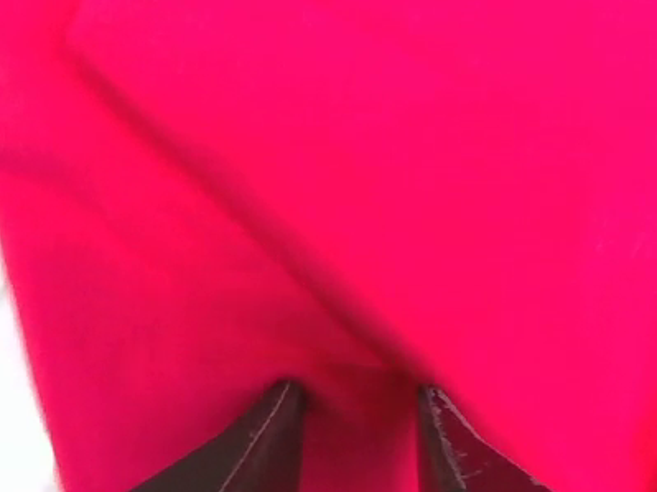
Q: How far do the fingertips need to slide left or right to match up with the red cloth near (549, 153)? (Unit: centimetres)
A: Estimate: 4.5 cm right.
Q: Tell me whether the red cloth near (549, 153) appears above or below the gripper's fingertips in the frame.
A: The red cloth near (549, 153) appears above the gripper's fingertips in the frame.
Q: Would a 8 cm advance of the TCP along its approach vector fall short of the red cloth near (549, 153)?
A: no
